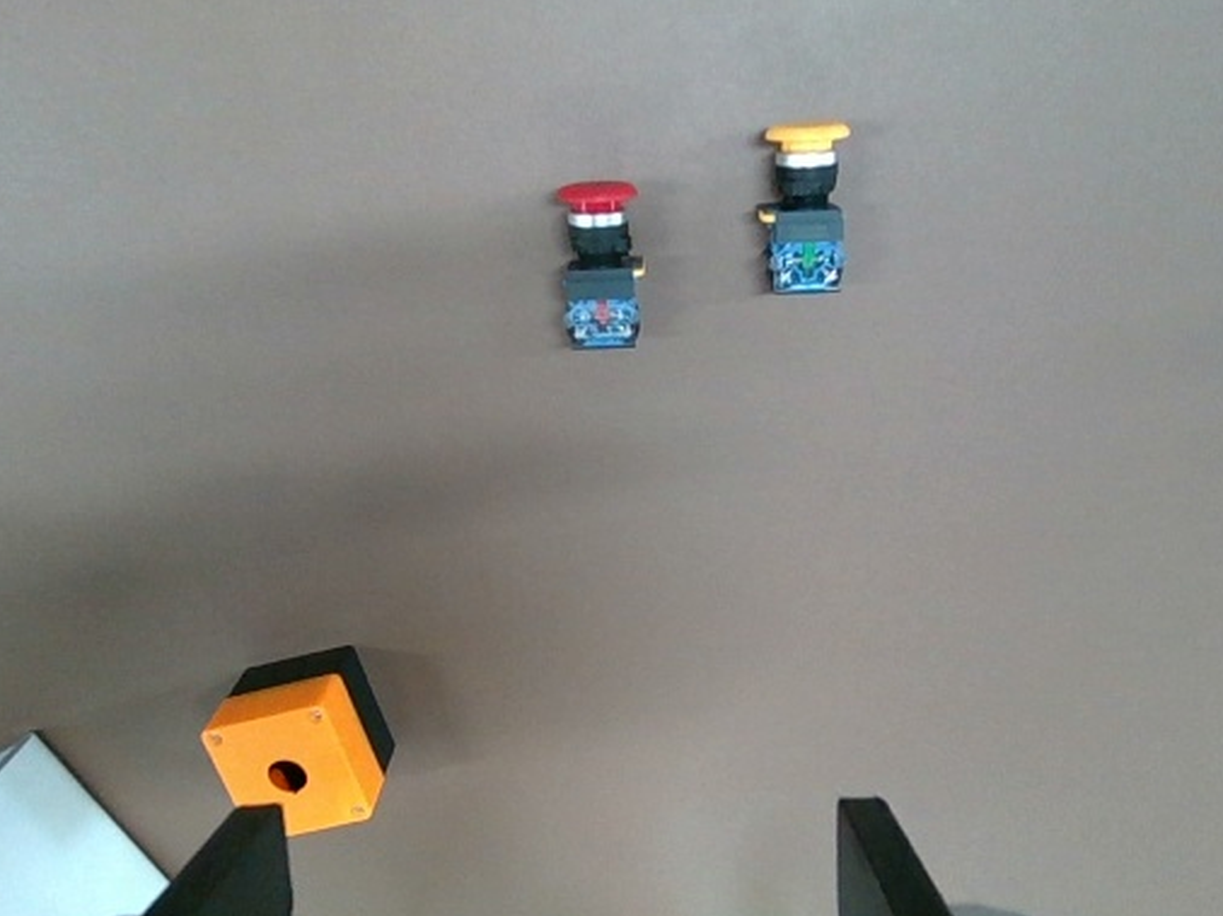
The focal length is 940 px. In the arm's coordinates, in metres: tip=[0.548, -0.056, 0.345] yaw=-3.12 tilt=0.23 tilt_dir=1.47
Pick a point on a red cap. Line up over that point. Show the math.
Red cap: at (595, 196)
Spot straight below the gripper: (614, 368)
Error right in the picture ≈ -0.007 m
Error up in the picture ≈ 0.088 m
Picture right, in the arm's axes = (cos(yaw), sin(yaw)) = (cos(-3.12), sin(-3.12)) = (-1.000, -0.022)
Picture up, in the arm's axes = (-sin(yaw), cos(yaw)) = (0.022, -1.000)
Move = error right × picture right + error up × picture up = -0.007 × (-1.000, -0.022) + 0.088 × (0.022, -1.000) = (0.009, -0.088) m
Target = tip + move = (0.548, -0.056) + (0.009, -0.088) = (0.557, -0.144) m
Distance to move = √(0.009² + (-0.088)²) = 0.088 m
Lined up before moving (within 0.02 m)? 0.088 ≥ 0.02, so no
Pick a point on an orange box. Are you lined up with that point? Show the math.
Orange box: at (298, 738)
Spot straight below the gripper: (614, 368)
Error right in the picture ≈ -0.170 m
Error up in the picture ≈ -0.186 m
Picture right, in the arm's axes = (cos(yaw), sin(yaw)) = (cos(-3.12), sin(-3.12)) = (-1.000, -0.022)
Picture up, in the arm's axes = (-sin(yaw), cos(yaw)) = (0.022, -1.000)
Move = error right × picture right + error up × picture up = -0.170 × (-1.000, -0.022) + (-0.186) × (0.022, -1.000) = (0.166, 0.190) m
Target = tip + move = (0.548, -0.056) + (0.166, 0.190) = (0.714, 0.134) m
Distance to move = √(0.166² + 0.190²) = 0.252 m
Lined up (within 0.02 m)? 0.252 ≥ 0.02, so no
